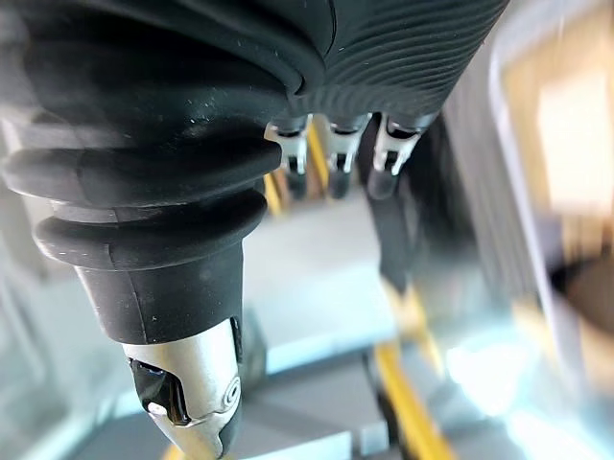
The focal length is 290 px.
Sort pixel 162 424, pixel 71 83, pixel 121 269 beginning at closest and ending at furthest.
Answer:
pixel 71 83 → pixel 121 269 → pixel 162 424

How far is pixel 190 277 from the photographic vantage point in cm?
7.2

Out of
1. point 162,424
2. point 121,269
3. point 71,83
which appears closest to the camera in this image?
point 71,83

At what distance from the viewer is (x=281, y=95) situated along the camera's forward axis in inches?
2.45

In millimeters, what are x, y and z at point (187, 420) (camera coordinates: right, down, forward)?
(-35, 55, 88)

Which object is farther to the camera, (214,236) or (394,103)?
(394,103)

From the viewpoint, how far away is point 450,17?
6.8cm

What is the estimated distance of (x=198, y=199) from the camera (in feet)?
0.195

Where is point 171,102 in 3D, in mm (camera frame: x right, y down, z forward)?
(-21, -23, 47)

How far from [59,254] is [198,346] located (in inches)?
1.59

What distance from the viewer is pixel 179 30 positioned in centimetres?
4.2

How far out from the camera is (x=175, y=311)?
7.4 centimetres

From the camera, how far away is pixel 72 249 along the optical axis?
61 mm

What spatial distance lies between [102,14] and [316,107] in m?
0.061

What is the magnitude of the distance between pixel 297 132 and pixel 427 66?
6.7 cm

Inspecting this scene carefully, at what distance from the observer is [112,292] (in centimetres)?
6.9

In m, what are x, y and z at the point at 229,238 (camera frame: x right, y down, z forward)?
(-0.017, -0.001, 0.069)

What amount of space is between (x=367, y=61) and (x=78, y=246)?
0.257ft

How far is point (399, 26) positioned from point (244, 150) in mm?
44

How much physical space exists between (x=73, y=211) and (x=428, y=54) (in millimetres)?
92

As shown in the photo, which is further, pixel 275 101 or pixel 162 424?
pixel 162 424

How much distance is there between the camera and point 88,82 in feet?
0.140
